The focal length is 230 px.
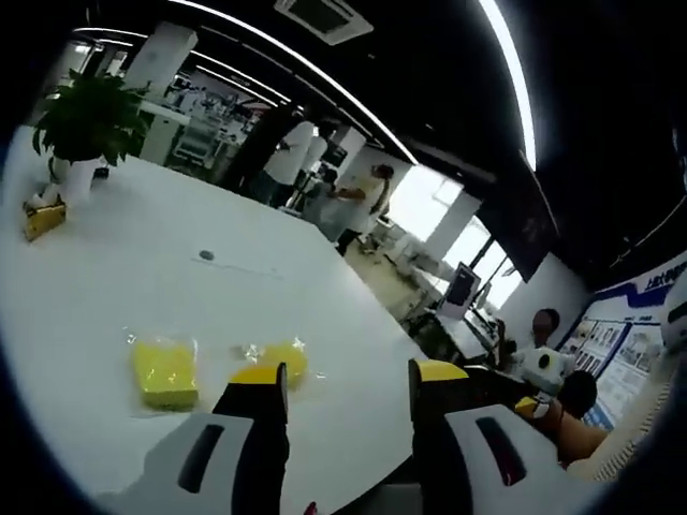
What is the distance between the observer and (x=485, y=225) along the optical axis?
2.432 ft

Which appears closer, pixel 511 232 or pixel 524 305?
pixel 511 232

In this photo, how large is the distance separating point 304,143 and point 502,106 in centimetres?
234.9

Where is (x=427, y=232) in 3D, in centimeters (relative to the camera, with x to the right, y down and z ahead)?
(185.7, -59.4, 504.7)

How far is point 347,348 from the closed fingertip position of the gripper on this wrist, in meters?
0.47

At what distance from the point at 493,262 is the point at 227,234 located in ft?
15.64

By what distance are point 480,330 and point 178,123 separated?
160.43 inches

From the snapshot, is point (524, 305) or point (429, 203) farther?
point (429, 203)

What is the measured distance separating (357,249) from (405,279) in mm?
1255

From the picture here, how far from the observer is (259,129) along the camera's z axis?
233.2 centimetres

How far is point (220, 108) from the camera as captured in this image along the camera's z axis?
4.13 m

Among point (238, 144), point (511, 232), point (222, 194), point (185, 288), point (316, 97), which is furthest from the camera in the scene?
point (316, 97)

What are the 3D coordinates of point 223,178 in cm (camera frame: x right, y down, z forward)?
(-163.8, -104.5, 255.3)

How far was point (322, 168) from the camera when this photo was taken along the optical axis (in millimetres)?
3736

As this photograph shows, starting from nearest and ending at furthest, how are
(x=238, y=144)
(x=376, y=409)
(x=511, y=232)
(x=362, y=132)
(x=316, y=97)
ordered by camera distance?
1. (x=376, y=409)
2. (x=511, y=232)
3. (x=238, y=144)
4. (x=316, y=97)
5. (x=362, y=132)

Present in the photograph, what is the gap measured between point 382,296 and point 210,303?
10.709 ft

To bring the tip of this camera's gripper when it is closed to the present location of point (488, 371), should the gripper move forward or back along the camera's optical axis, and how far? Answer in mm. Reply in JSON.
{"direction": "forward", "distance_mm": 139}

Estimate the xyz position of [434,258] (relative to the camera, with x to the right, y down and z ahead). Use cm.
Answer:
(190.8, 0.5, 478.5)

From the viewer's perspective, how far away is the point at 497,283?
3845 millimetres

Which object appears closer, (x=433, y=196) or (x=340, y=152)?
(x=340, y=152)

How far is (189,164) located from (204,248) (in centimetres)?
284.5

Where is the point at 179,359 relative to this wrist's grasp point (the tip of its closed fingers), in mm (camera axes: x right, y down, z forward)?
(-225, 88, 98)

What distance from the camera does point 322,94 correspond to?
4.69m

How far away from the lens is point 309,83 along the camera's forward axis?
4.26m

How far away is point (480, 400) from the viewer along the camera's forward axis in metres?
0.06

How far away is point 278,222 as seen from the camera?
3.382 ft

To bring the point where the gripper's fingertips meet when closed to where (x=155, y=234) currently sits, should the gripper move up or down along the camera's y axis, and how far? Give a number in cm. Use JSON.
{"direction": "up", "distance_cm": 10.9}
